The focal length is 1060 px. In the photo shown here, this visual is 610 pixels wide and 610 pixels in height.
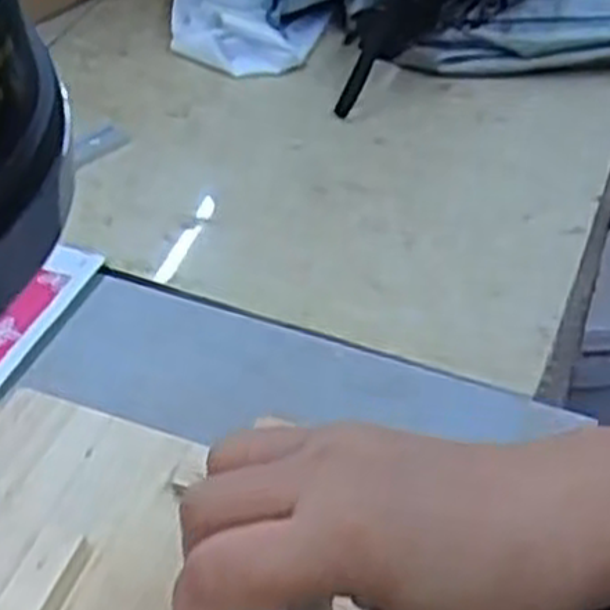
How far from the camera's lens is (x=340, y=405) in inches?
19.73

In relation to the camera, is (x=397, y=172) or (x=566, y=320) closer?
(x=566, y=320)

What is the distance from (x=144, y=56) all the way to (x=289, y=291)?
0.27 m

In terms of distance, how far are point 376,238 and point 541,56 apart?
0.21 m

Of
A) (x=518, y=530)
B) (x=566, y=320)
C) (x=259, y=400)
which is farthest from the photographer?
(x=566, y=320)

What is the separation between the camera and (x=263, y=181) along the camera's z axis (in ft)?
2.02

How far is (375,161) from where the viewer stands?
64.0 cm

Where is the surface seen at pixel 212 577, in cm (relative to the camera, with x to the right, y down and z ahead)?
(-2.4, 7.0, 28.1)

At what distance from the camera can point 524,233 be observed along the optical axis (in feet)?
1.98

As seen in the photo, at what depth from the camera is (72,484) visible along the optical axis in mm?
418

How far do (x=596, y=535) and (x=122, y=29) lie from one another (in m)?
0.57

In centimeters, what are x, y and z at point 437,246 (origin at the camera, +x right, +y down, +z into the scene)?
(7.3, -3.2, 58.8)

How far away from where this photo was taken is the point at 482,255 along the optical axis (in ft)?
1.93

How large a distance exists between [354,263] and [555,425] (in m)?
0.13

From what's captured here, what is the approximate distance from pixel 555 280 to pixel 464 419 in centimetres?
11.4

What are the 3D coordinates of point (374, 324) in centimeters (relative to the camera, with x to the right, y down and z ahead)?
(3.4, 0.9, 53.4)

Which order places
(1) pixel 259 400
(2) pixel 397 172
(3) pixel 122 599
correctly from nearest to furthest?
(3) pixel 122 599 → (1) pixel 259 400 → (2) pixel 397 172

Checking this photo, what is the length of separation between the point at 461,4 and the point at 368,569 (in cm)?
50.9

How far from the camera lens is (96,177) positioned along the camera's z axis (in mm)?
617

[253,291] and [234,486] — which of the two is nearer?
[234,486]

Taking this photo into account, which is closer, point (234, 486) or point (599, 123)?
point (234, 486)

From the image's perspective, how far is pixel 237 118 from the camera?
67.4cm

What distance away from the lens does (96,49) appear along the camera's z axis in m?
0.73
